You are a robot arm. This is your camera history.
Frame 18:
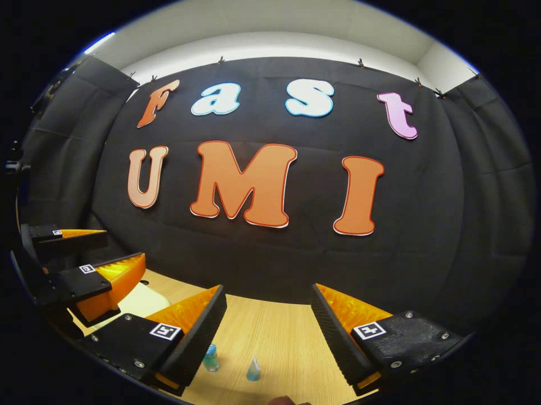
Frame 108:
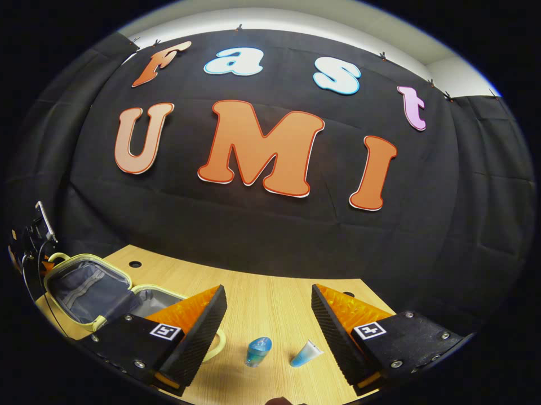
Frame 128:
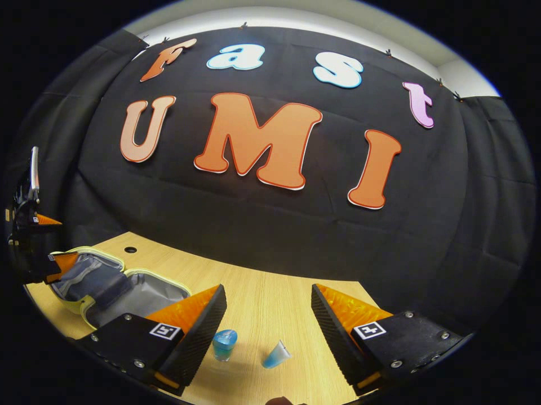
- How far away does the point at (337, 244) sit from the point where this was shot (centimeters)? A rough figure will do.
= 60
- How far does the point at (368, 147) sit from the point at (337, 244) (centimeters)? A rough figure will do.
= 40
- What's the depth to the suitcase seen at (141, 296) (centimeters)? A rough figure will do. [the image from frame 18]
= 42
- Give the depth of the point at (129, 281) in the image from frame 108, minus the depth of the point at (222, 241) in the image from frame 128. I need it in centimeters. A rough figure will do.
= -27
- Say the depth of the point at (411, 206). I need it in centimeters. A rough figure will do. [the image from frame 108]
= 59
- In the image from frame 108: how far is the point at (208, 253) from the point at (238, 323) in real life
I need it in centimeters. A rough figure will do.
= 32
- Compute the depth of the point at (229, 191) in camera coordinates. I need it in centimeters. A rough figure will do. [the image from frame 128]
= 56
